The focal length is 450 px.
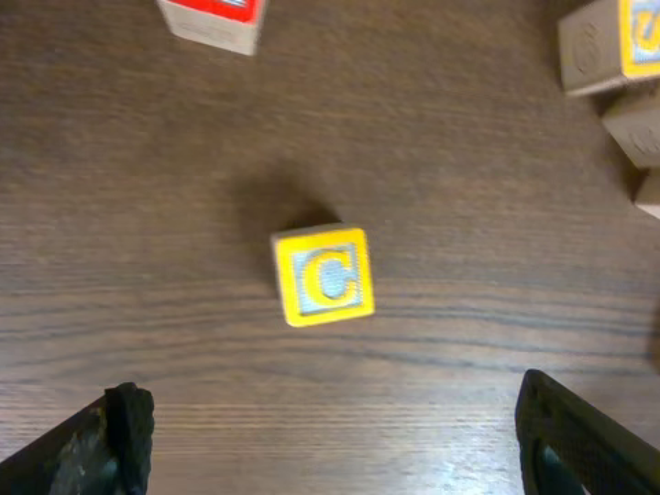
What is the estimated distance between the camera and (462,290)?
0.192m

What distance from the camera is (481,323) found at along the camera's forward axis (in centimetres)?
19.5

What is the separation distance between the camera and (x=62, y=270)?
163mm

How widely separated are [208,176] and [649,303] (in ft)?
0.676

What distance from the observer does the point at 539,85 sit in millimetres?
188

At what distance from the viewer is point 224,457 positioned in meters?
0.181

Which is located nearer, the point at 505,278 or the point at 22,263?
the point at 22,263

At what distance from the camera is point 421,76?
17.9 centimetres

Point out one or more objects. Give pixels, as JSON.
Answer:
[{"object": "red block", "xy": [209, 14]}]

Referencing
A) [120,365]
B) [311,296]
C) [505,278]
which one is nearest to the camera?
[311,296]

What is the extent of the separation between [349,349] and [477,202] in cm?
8.2

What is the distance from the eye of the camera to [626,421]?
0.214m

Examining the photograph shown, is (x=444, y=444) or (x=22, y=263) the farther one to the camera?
(x=444, y=444)

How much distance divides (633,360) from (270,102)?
7.96 inches

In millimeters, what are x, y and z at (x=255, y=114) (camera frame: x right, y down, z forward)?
(-29, -50, 169)

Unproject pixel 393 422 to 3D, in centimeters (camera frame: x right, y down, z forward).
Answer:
(2.7, 7.6, 19.3)

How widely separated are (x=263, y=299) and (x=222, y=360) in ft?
0.098

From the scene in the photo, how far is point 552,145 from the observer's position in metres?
0.192
